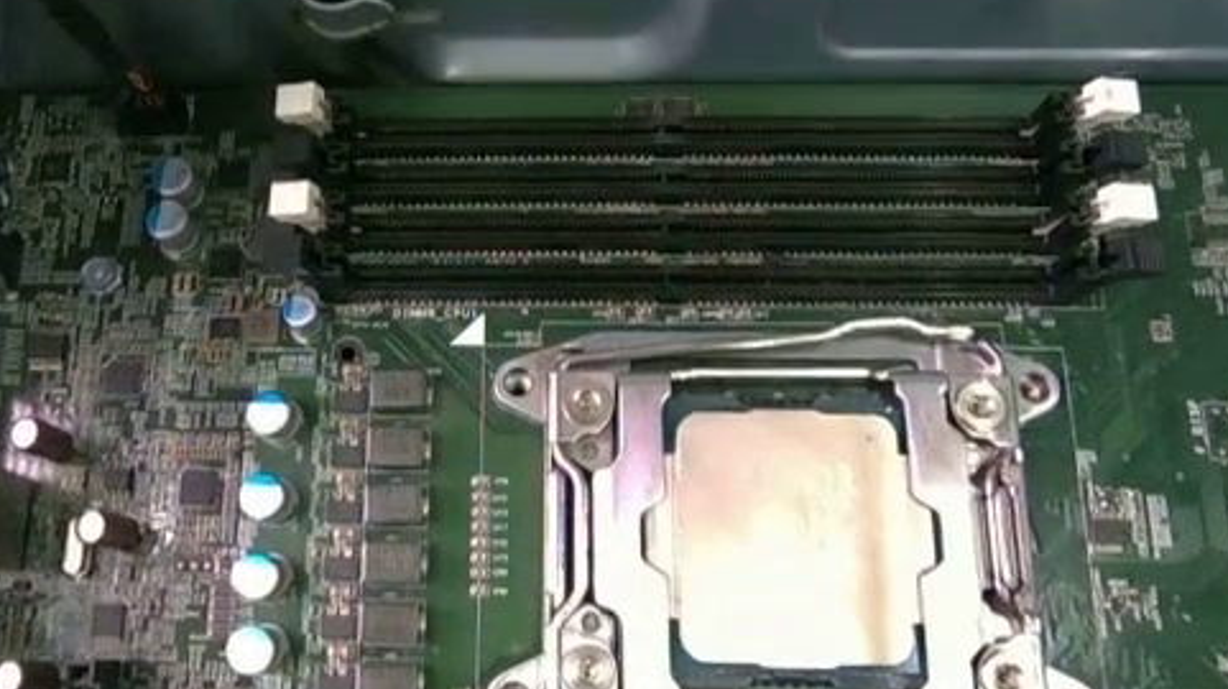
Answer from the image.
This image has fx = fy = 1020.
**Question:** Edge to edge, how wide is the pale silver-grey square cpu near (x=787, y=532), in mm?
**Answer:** 45 mm

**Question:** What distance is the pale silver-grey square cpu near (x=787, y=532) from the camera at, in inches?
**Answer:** 6.8 in

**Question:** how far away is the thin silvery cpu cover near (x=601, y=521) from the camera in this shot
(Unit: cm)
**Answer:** 17.6 cm

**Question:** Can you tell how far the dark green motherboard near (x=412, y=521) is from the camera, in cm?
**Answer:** 17.8 cm

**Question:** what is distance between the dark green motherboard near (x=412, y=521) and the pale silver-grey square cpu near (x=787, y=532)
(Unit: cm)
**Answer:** 6.4 cm

